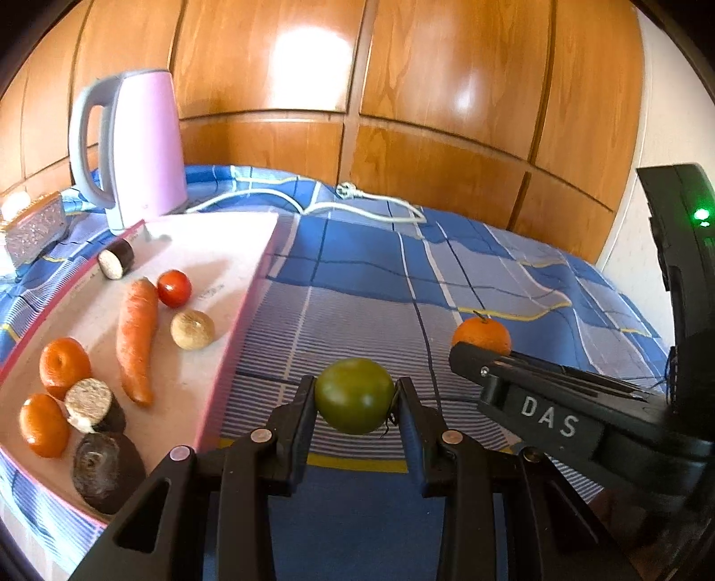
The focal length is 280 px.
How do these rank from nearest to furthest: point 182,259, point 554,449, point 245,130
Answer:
point 554,449 < point 182,259 < point 245,130

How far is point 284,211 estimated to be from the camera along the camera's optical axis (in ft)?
1.084

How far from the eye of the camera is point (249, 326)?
184mm

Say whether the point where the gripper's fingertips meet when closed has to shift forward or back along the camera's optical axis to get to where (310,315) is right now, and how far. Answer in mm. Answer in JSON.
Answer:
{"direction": "forward", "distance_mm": 78}

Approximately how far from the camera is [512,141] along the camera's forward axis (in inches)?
16.40

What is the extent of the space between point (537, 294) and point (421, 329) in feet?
0.720

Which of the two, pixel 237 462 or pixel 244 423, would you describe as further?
pixel 244 423

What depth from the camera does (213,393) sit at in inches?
4.06

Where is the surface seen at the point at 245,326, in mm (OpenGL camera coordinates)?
(-70, -10, -165)

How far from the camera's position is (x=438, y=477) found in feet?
0.206

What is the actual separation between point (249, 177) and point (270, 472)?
513 mm

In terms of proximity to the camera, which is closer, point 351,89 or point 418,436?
point 418,436

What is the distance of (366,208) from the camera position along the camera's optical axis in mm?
416

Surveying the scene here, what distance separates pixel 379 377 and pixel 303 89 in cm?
51.0

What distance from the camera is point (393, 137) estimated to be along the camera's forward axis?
1.424 ft

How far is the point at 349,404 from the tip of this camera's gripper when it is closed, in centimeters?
3.1

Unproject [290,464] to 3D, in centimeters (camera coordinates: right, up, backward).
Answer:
(-1.8, -4.3, -6.7)

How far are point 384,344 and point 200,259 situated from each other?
0.650 ft

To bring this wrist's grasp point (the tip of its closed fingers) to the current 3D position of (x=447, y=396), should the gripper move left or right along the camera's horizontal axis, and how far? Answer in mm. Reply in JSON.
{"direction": "right", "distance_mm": 60}

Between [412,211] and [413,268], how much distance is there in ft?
0.613

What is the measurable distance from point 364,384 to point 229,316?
0.129 m

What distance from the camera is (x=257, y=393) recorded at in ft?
0.471

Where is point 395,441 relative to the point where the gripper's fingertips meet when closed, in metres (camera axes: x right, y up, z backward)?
(0.021, -0.034, -0.003)

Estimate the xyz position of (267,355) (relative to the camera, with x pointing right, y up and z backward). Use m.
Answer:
(-0.056, -0.028, -0.168)

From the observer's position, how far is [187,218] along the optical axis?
0.263 m

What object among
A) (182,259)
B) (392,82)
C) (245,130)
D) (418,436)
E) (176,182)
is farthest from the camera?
(245,130)

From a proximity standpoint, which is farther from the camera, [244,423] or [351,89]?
[351,89]
